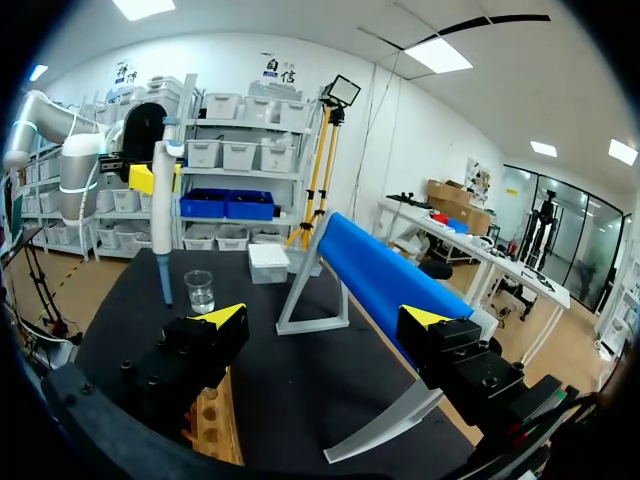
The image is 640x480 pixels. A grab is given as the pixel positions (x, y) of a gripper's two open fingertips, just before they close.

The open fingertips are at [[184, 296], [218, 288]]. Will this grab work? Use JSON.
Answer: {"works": true}

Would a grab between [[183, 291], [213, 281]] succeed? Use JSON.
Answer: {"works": true}

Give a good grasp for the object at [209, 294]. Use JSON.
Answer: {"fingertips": [[182, 290], [217, 285]]}

